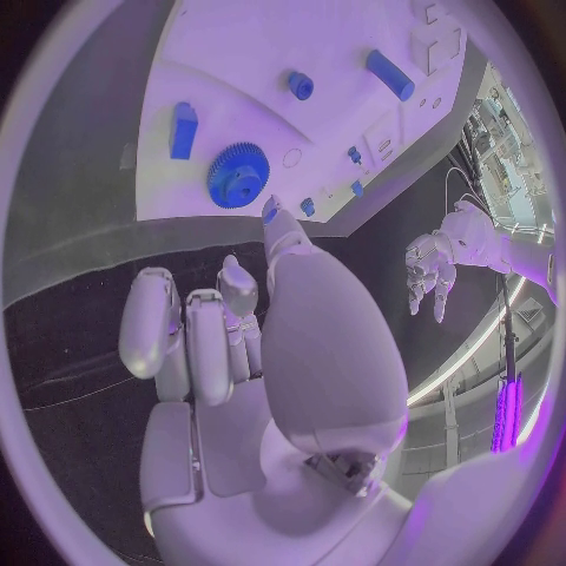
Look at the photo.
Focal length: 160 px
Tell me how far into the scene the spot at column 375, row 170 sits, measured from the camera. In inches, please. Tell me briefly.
10.2 inches.

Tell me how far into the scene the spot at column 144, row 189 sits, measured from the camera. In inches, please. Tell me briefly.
3.7 inches.

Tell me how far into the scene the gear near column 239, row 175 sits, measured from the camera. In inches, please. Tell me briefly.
4.6 inches.

